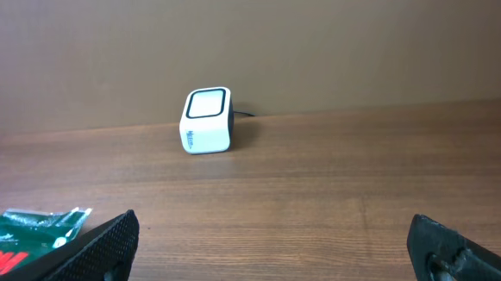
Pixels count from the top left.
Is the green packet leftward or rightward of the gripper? The green packet? left.
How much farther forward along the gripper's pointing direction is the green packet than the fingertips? It's 7.4 in.
